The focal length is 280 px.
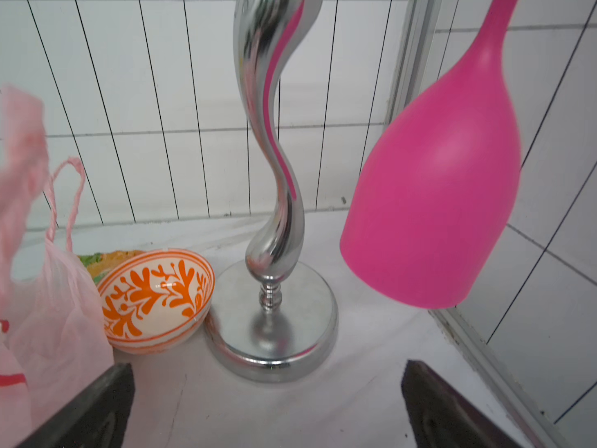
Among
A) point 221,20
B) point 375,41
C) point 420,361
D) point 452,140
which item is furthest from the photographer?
point 375,41

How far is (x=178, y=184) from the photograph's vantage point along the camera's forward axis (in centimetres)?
45.7

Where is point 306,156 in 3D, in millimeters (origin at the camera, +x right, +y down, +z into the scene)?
(11, -110, 488)

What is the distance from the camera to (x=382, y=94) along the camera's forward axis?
46.6cm

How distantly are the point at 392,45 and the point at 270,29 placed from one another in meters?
0.338

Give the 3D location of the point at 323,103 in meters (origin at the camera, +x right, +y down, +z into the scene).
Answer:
(0.037, -0.182, 0.452)

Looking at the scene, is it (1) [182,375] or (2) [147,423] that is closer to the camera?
(2) [147,423]

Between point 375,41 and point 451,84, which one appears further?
point 375,41

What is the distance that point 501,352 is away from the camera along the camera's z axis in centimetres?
32.9

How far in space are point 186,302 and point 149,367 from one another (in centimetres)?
6.6

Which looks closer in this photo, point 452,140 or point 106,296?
point 452,140

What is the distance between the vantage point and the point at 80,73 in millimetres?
351

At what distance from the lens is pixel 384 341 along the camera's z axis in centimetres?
29.4

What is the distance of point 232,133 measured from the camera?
439mm

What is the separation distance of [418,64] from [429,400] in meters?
0.448

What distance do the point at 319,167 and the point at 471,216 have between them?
37.0 centimetres

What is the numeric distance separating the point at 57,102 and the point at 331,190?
1.500 ft

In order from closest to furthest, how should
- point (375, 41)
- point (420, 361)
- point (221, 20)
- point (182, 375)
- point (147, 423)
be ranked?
point (420, 361), point (147, 423), point (182, 375), point (221, 20), point (375, 41)

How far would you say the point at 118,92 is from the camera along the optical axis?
374mm

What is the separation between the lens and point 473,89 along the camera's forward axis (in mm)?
139

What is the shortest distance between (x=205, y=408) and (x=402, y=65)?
48.9cm

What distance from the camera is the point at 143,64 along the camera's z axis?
1.202 feet

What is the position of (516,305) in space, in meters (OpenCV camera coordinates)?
(0.219, 0.077, 0.311)
